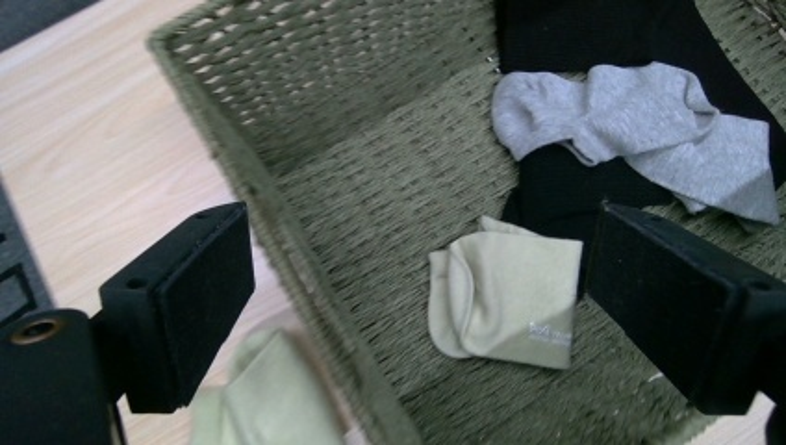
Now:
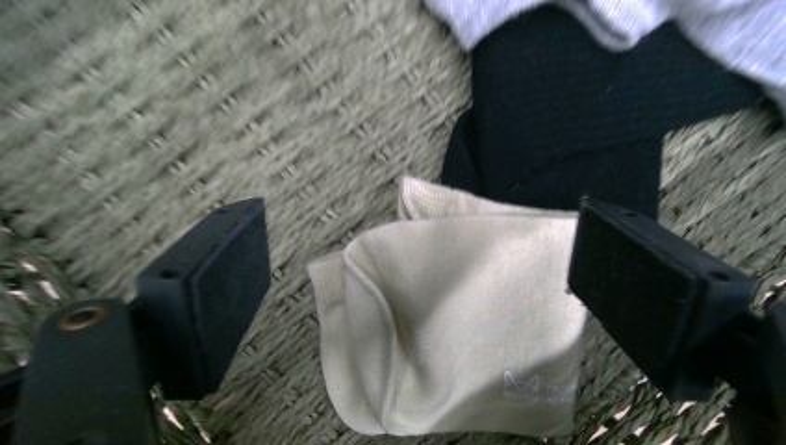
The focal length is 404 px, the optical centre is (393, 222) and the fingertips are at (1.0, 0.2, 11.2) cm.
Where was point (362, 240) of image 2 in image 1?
[460, 240]
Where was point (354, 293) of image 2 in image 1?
[454, 269]
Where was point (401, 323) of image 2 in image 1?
[477, 287]
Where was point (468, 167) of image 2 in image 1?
[515, 214]
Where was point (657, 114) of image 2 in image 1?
[614, 198]
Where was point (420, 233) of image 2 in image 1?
[489, 240]
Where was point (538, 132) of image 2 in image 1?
[551, 200]
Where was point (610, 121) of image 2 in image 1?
[589, 198]
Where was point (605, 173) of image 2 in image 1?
[588, 224]
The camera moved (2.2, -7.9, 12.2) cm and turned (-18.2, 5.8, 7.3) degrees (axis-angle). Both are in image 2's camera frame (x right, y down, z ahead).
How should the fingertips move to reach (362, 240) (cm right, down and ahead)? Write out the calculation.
Same point in image 1: (460, 240)
Lens distortion: small
With the camera's turn undone = (460, 240) rotated by (18.2, -5.8, -7.3) degrees = (414, 103)
Parallax in y = 103 - 240 = -137 px
Pixels from centre = 103 - 222 = -119 px
Depth = (focal length * move down - pixels from centre * move ahead) / parallax = (404 * (-7.9) - (-119) * 12.2) / (-137) = (-3191.6 - (-1451.8)) / (-137) = -1739.8 / (-137) = 12.7 cm
Right of the camera = (x - centre x) * depth / focal length = (362 - 393) * 12.7 / 404 = -1.0 cm
Down from the camera = (y - centre y) * depth / focal length = (240 - 222) * 12.7 / 404 = 0.6 cm
From the fingertips = (right, down, depth) - fingertips = (-1.0, 0.6, 12.7) - (1.0, 0.2, 11.2) = (-2.0, 0.4, 1.5) cm
Would the fingertips close on that exact spot? maybe
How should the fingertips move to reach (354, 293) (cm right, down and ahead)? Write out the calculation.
Same point in image 1: (454, 269)
Lens distortion: small
With the camera's turn undone = (454, 269) rotated by (18.2, -5.8, -7.3) degrees = (410, 134)
Parallax in y = 134 - 293 = -159 px
Pixels from centre = 134 - 222 = -88 px
Depth = (focal length * move down - pixels from centre * move ahead) / parallax = (404 * (-7.9) - (-88) * 12.2) / (-159) = (-3191.6 - (-1073.6)) / (-159) = -2118 / (-159) = 13.3 cm
Right of the camera = (x - centre x) * depth / focal length = (354 - 393) * 13.3 / 404 = -1.3 cm
Down from the camera = (y - centre y) * depth / focal length = (293 - 222) * 13.3 / 404 = 2.3 cm
From the fingertips = (right, down, depth) - fingertips = (-1.3, 2.3, 13.3) - (1.0, 0.2, 11.2) = (-2.3, 2.1, 2.1) cm
Would the fingertips close on that exact spot? no
